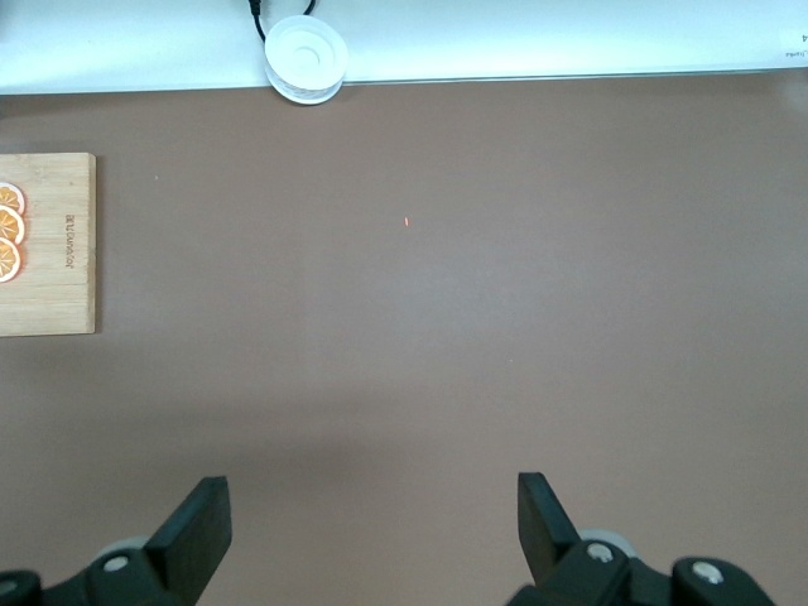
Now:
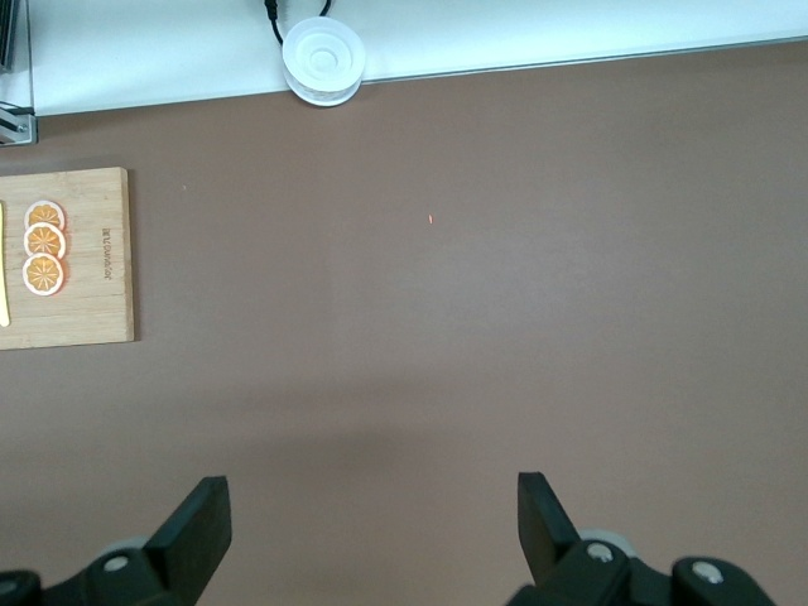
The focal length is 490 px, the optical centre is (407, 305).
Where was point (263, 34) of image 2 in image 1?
[245, 29]
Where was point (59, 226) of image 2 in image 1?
[19, 210]
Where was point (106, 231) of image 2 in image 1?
[70, 218]
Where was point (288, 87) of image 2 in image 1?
[269, 83]
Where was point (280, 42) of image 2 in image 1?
[263, 38]
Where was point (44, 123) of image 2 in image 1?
[8, 102]
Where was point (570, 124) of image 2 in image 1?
[544, 136]
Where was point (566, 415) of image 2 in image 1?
[533, 419]
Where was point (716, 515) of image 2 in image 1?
[672, 518]
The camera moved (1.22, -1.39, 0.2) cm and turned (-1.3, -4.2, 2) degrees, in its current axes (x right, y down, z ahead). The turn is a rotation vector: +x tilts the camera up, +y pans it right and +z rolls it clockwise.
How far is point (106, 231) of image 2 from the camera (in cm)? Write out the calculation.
In image 1: (70, 218)
Lens distortion: small
Corrected for the turn = (70, 218) rotated by (1.3, 4.2, -2) degrees = (116, 221)
Parallax in x = 116 - 106 = 10 px
Pixels from centre = 116 - 407 = -291 px
Depth = (focal length × move right - pixels from centre × move ahead) / parallax = (490 × 1.22 - (-291) × 0.2) / 10 = (597.8 - (-58.2)) / 10 = 656 / 10 = 65.6 cm
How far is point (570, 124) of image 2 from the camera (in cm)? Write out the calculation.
In image 1: (544, 136)
Lens distortion: small
Corrected for the turn = (544, 136) rotated by (1.3, 4.2, -2) degrees = (578, 114)
Parallax in y = 114 - 124 = -10 px
Pixels from centre = 114 - 305 = -191 px
Depth = (focal length × move down - pixels from centre × move ahead) / parallax = (490 × (-1.39) - (-191) × 0.2) / (-10) = (-681.1 - (-38.2)) / (-10) = -642.9 / (-10) = 64.3 cm
